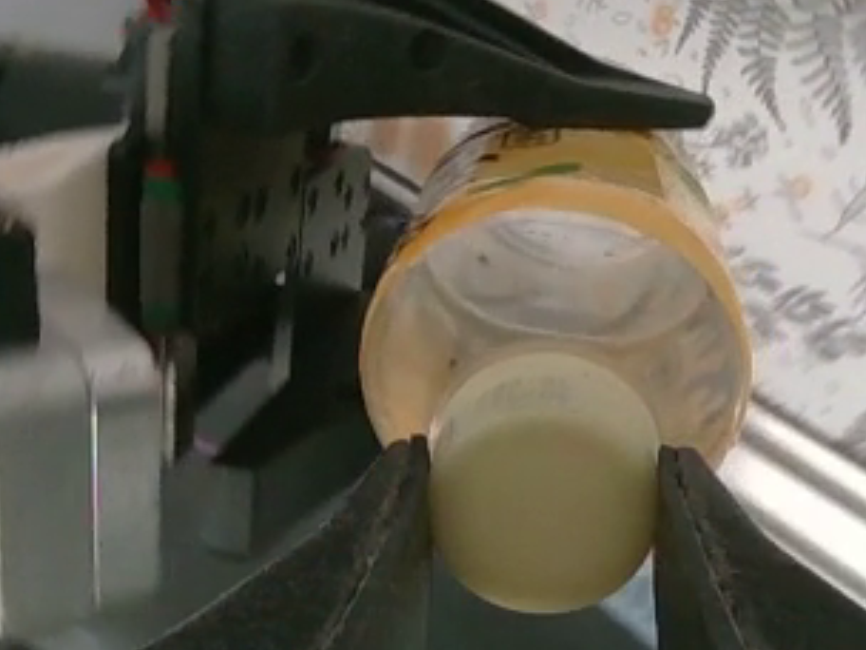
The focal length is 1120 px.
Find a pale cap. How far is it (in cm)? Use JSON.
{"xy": [539, 497], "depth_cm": 13.8}
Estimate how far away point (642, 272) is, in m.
0.178
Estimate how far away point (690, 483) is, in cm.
13.0
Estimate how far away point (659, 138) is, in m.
0.247
